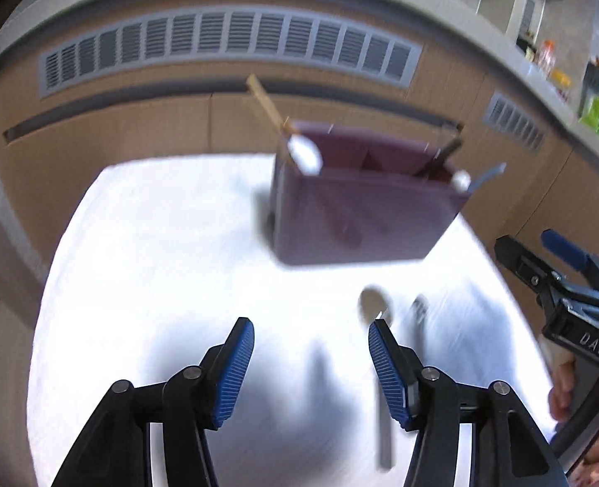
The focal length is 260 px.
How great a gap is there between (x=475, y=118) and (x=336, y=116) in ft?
0.949

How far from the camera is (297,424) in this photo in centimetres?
14.1

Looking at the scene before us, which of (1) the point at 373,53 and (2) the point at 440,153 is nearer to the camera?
(2) the point at 440,153

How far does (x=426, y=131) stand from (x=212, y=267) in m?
0.412

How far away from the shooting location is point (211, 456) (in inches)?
4.53

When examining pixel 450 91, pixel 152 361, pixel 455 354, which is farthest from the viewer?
pixel 450 91

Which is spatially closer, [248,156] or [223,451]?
[223,451]

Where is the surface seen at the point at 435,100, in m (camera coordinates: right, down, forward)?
(0.225, -0.245, 0.339)

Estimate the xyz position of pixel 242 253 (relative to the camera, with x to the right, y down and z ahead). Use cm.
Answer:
(-5.4, 1.0, 23.7)

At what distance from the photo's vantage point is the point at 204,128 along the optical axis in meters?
0.329

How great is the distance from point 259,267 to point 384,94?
31.7 centimetres

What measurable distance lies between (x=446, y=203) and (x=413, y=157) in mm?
74

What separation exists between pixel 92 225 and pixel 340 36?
0.387 meters

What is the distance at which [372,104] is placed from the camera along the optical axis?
34.7 cm

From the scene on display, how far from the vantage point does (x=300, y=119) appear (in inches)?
13.72

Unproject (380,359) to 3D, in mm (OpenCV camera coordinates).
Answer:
(32, 47, 92)

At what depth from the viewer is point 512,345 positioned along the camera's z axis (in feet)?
0.661

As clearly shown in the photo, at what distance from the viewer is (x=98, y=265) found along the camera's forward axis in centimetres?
19.3

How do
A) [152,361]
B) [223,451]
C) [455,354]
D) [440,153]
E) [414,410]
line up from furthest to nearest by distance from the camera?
[440,153], [455,354], [152,361], [223,451], [414,410]

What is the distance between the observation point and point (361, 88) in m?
0.321

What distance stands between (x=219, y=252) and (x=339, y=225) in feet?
0.374

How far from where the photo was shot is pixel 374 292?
229mm
